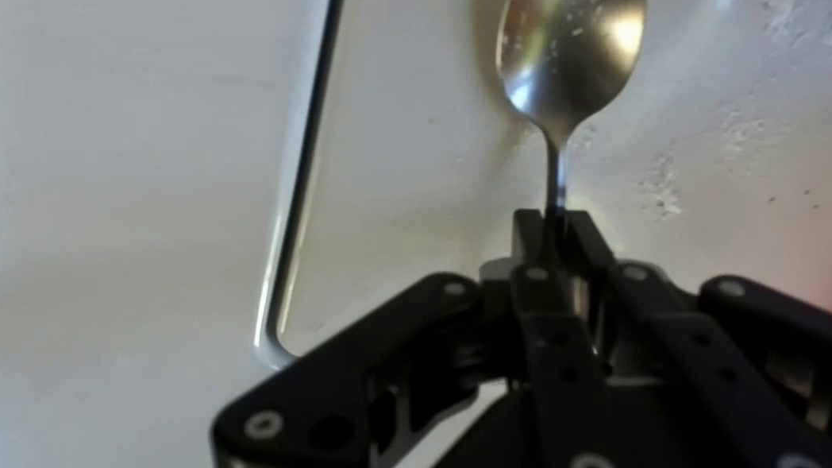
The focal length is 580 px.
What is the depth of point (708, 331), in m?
0.10
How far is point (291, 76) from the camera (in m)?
0.14
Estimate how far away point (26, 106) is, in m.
0.13
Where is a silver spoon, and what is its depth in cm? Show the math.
Location: (575, 22)
Opposite edges: (499, 29), (624, 87)
Span in pixels = √((624 − 499)² + (87 − 29)²) = 138 px
True span ≈ 3.6 cm
Distance from the camera = focal length × true span / span in pixels = 580 × 3.6 / 138 = 15.1 cm
